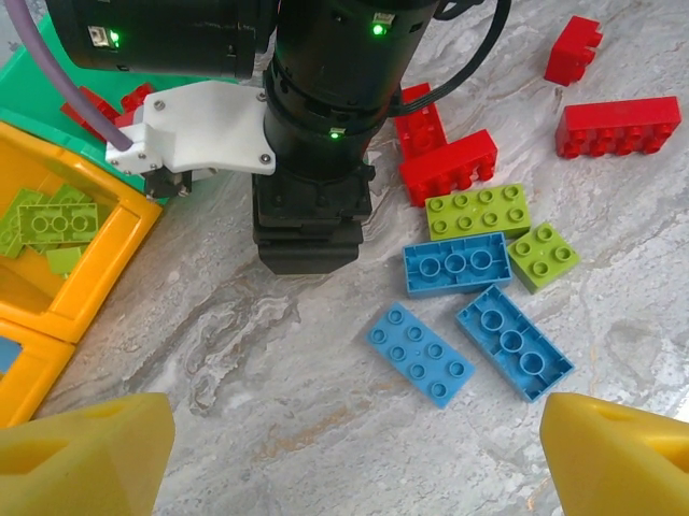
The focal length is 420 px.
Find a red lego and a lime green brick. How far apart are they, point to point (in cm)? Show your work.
Red lego: at (622, 128), depth ≈ 26.2 cm
Lime green brick: at (542, 257), depth ≈ 25.8 cm
Offset in the image plane ≈ 9.7 cm
Depth offset = 26.2 − 25.8 = 0.4 cm
Total distance = √(offset in the image plane² + depth offset²) = √(9.7² + 0.4²) = 9.7 cm
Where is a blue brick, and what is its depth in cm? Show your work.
Pixel: (436, 370)
Edge pixels: (380, 320), (459, 389)
Apparent span = √((459 − 380)² + (389 − 320)²) = 105 px
Real span ≈ 6.2 cm
Distance from the camera = focal length × real span / apparent span = 420 × 6.2 / 105 = 24.8 cm
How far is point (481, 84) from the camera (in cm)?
33.0
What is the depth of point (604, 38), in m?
0.318
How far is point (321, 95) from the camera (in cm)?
17.0
